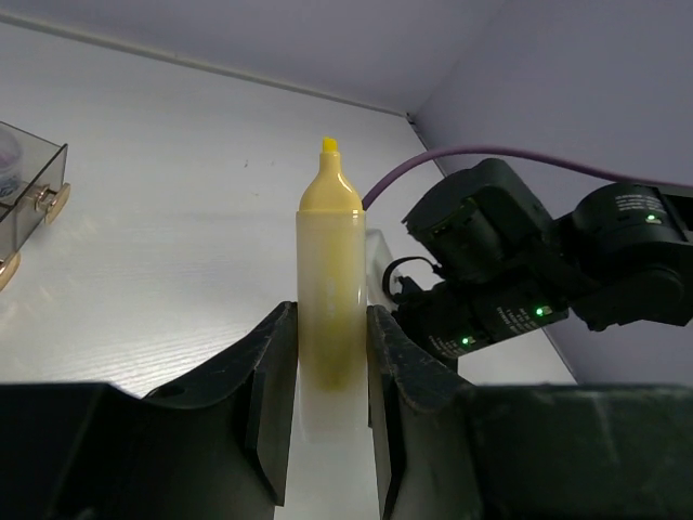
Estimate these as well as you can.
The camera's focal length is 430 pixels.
Estimate the distance between the camera and the point at (x=265, y=155). Answer: roughly 59.3 cm
I'd like to know the distance between the point at (x=450, y=88) and the stubby yellow highlighter at (x=329, y=271). Answer: roughly 91.0 cm
How far apart are the point at (x=303, y=378) and the point at (x=290, y=101) in real space, point to point? Answer: roughly 65.7 cm
Depth to the point at (x=303, y=378), please. Answer: roughly 14.6 cm
Quick one: depth of the stubby yellow highlighter at (x=329, y=271)? Answer: roughly 13.7 cm
i need the depth for the point at (x=153, y=61) Answer: roughly 58.0 cm
